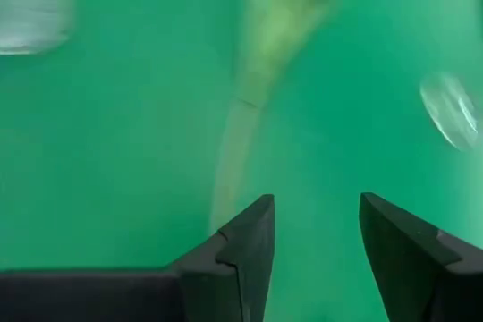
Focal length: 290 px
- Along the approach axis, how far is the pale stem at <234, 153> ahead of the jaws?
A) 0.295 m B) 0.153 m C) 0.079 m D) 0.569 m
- C)
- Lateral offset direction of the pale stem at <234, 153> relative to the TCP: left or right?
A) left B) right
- A)
